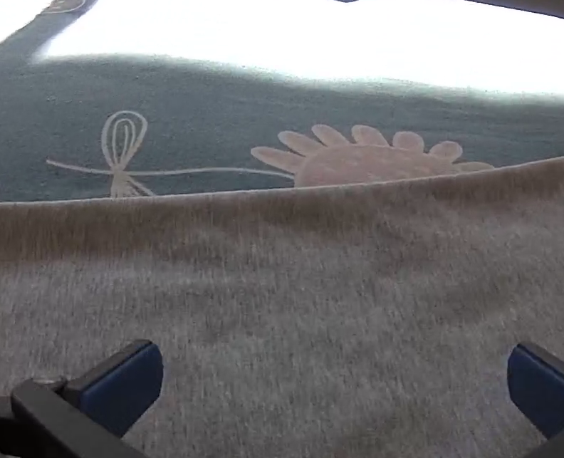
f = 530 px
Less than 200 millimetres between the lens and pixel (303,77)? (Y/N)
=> N
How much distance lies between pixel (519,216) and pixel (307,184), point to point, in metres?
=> The distance of pixel (519,216) from pixel (307,184) is about 0.114 metres.
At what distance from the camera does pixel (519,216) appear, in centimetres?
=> The distance from the camera to pixel (519,216) is 26.1 centimetres.
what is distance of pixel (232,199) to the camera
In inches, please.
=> From the viewpoint of this photo, pixel (232,199) is 9.8 inches away.
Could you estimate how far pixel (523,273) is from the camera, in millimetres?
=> From the viewpoint of this photo, pixel (523,273) is 228 millimetres away.
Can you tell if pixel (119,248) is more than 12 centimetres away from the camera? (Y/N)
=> Y
